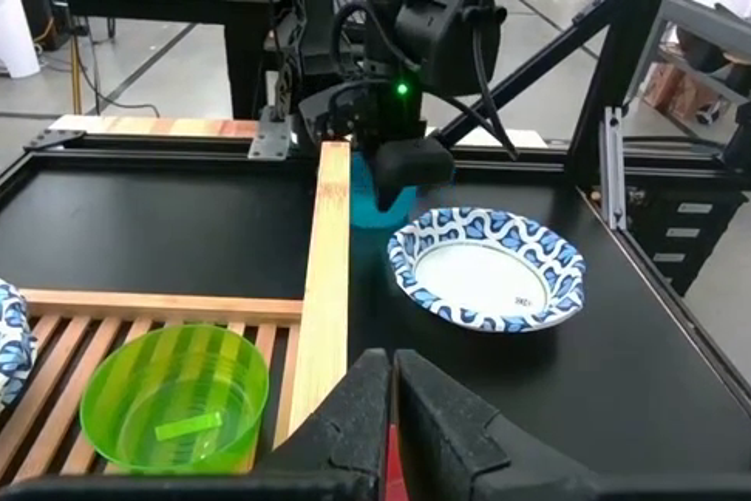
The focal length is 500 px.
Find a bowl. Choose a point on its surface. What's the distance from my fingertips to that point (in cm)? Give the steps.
Where the fingertips would meet: at (392, 371), depth: about 11.0 cm
Bowl: at (178, 388), depth: about 37.9 cm
Forward = object depth - fingertip depth = 37.9 - 11.0 = 26.9 cm
Right of the fingertips: about -13.7 cm
Down from the fingertips: about 6.1 cm
Distance = sqrt(forward^2 + right^2 + down^2) = sqrt(26.9^2 + (-13.7)^2 + 6.1^2) = 30.8 cm
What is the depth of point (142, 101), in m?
3.116
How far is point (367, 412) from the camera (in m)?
0.074
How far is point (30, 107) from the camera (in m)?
3.100
